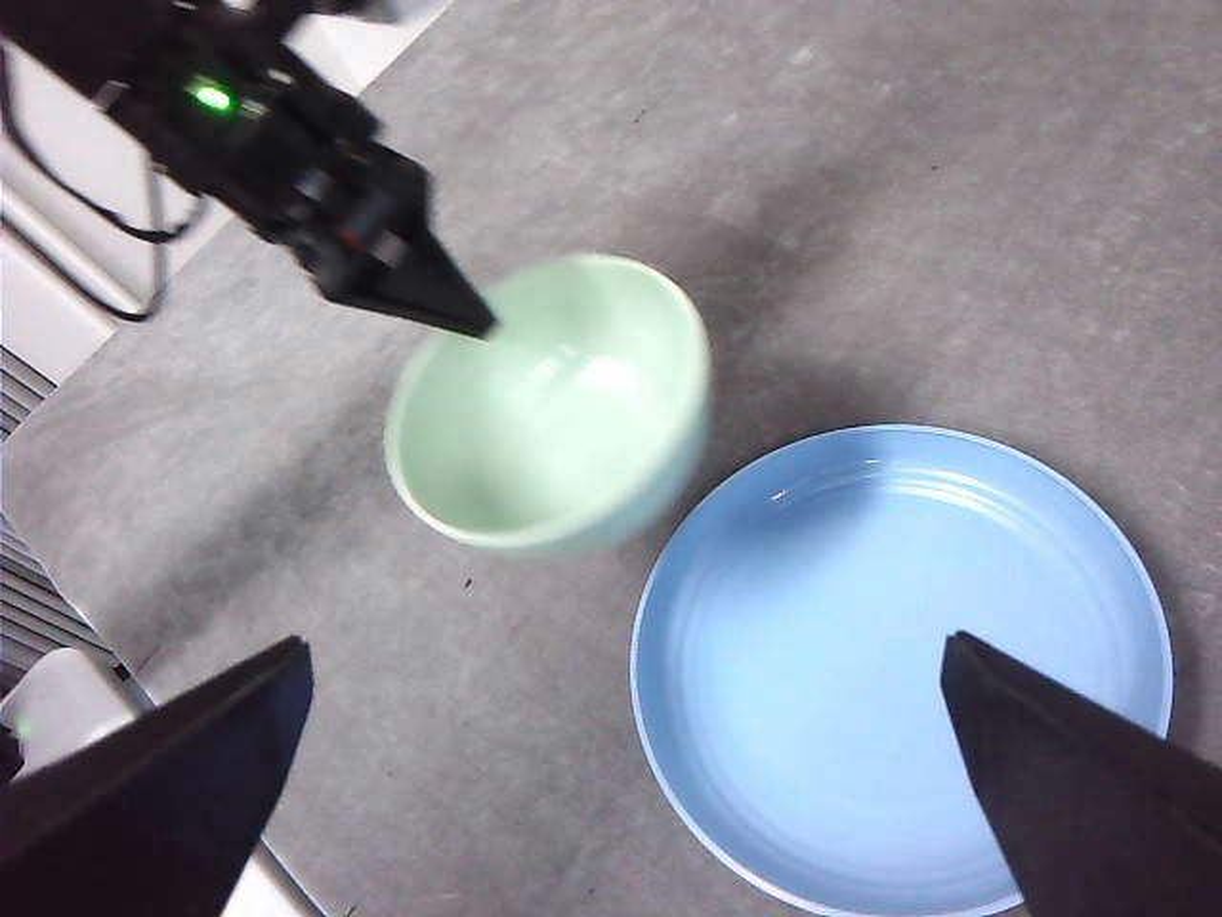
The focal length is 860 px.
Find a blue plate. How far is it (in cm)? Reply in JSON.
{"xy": [898, 658], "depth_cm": 34.8}
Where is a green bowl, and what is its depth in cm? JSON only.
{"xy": [552, 409], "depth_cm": 41.3}
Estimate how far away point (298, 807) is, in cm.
41.7
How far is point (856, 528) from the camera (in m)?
0.383
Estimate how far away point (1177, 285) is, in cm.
40.0
